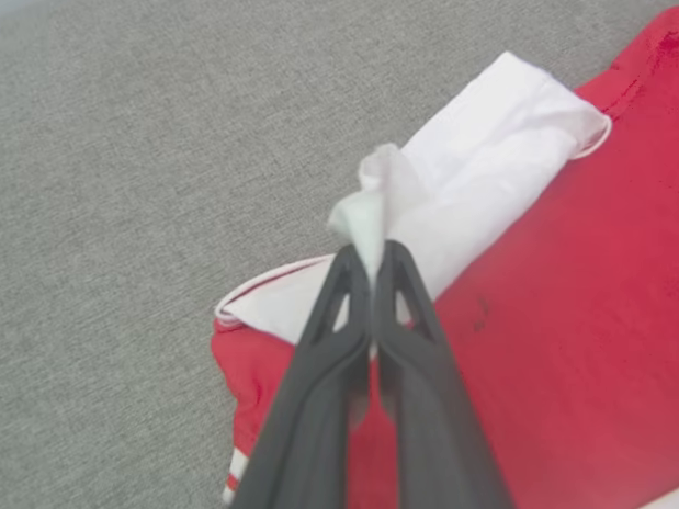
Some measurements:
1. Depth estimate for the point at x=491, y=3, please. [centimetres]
29.0 centimetres.
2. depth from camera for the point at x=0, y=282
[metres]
0.233 metres.
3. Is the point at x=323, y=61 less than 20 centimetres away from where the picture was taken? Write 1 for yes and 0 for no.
0
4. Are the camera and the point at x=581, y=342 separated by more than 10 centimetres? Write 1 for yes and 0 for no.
1
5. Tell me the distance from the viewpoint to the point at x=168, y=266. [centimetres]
23.0 centimetres.
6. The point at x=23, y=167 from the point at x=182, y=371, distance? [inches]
5.1 inches.
